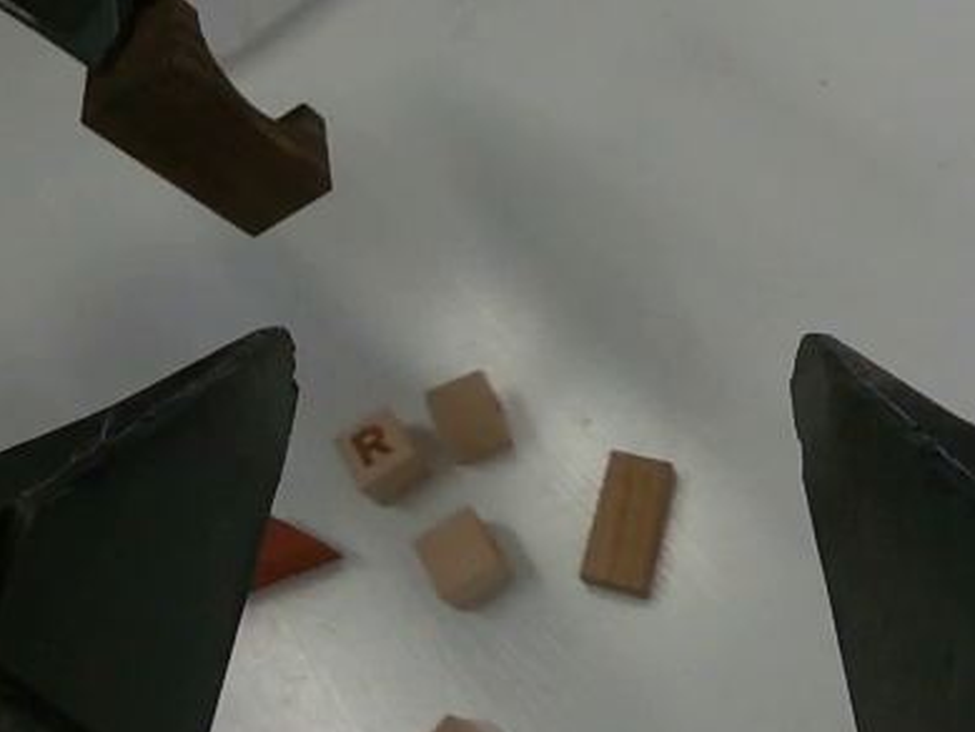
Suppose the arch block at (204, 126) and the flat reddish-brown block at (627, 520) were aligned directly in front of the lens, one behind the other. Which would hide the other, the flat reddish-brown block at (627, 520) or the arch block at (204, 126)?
the arch block

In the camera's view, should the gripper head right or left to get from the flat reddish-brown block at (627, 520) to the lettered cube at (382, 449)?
left

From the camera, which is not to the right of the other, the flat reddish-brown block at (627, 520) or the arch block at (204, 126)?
the arch block

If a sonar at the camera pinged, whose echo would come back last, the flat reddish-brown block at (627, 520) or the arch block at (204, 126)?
the flat reddish-brown block

